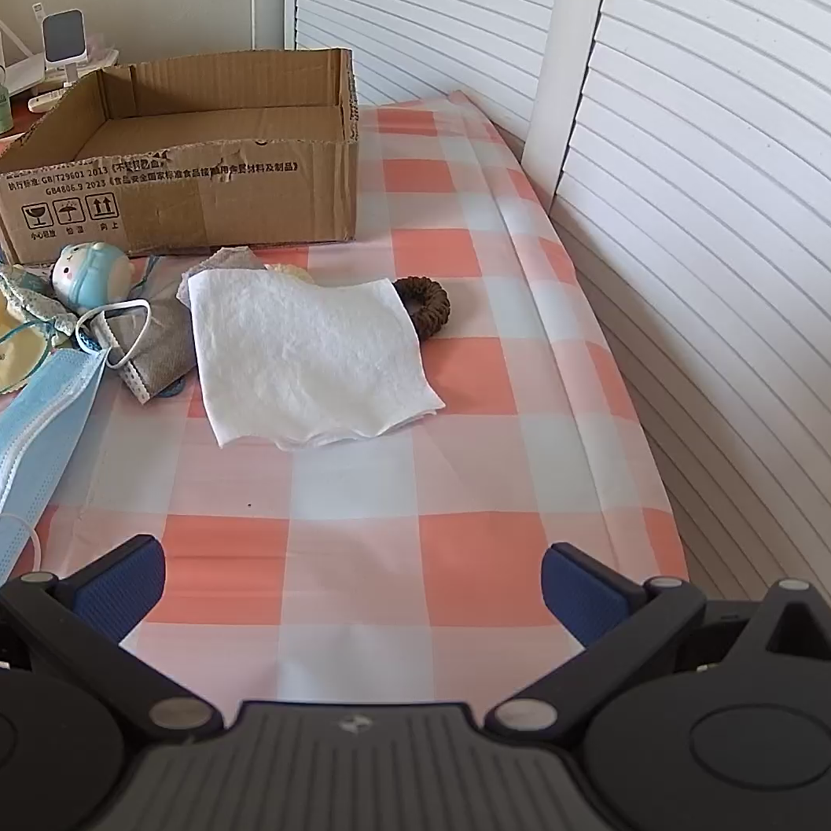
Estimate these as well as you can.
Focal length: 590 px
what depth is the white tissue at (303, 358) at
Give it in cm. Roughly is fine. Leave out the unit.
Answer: 29
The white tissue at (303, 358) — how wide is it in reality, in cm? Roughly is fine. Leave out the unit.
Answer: 11
